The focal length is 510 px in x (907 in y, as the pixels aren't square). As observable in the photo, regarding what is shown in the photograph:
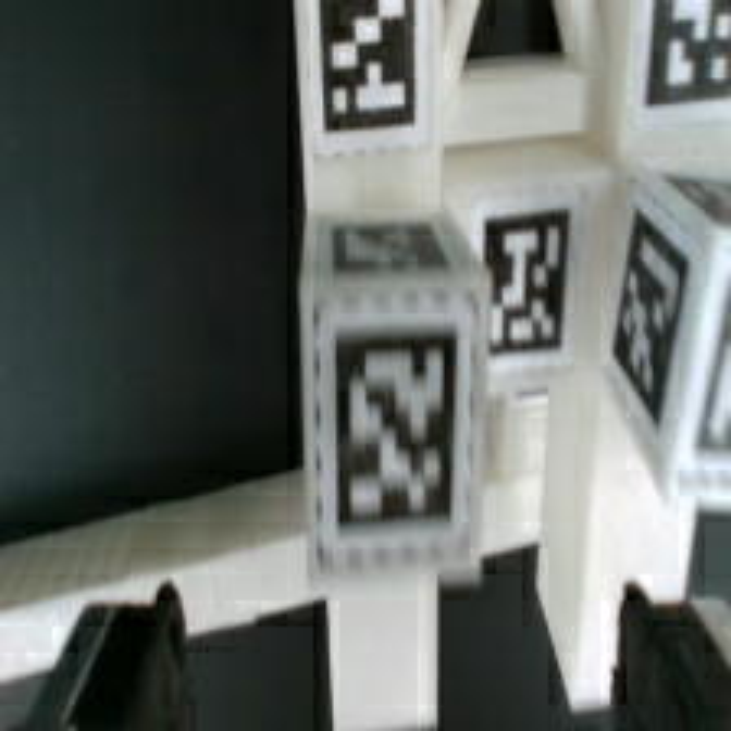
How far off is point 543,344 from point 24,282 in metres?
0.211

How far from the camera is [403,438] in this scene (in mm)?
86

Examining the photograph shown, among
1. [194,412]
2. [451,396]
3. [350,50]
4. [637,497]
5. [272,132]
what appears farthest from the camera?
[194,412]

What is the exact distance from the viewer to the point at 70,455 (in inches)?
9.48

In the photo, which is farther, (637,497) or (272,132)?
(272,132)

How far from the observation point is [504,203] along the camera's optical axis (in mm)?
118

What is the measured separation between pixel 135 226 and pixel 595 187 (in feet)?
0.589

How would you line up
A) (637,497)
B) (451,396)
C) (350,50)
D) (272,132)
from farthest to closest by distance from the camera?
(272,132) → (637,497) → (350,50) → (451,396)

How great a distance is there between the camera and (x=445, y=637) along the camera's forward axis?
0.276 metres

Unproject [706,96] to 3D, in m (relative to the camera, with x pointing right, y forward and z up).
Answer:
(0.075, 0.115, 0.033)

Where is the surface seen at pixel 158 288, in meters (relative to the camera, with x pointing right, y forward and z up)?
(-0.092, 0.223, 0.017)

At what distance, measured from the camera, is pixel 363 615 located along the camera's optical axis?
0.149m

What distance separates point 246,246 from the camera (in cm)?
22.1

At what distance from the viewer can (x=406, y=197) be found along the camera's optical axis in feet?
0.378

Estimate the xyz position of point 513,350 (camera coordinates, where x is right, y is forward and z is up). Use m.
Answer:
(0.035, 0.127, 0.001)

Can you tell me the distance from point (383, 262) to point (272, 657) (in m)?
0.218

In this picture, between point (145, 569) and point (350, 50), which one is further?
point (145, 569)

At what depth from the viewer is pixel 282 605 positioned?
23.1 centimetres

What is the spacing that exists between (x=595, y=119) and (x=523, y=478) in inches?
4.77

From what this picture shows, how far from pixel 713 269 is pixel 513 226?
40 mm

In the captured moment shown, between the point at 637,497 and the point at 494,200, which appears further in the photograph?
the point at 637,497

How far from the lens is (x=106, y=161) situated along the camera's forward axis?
0.209m

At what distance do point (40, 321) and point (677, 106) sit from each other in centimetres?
23.9
